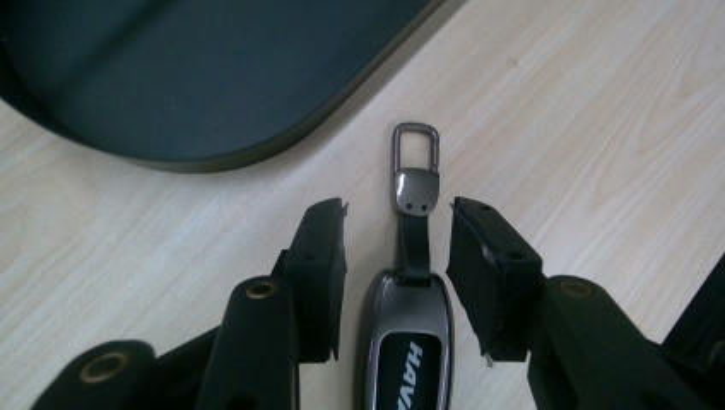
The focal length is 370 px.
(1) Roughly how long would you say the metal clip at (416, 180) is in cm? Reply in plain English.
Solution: Tip to tip, the metal clip at (416, 180) measures about 4.3 cm.
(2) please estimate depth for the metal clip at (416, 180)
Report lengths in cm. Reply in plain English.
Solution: The z-distance from the camera to the metal clip at (416, 180) is 16.1 cm.
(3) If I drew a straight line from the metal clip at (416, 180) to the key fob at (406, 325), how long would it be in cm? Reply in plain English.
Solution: The segment joining the metal clip at (416, 180) and the key fob at (406, 325) has a length of 6.0 cm.
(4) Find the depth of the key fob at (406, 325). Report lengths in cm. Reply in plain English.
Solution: Along the camera's viewing axis, the key fob at (406, 325) is 14.6 cm out.
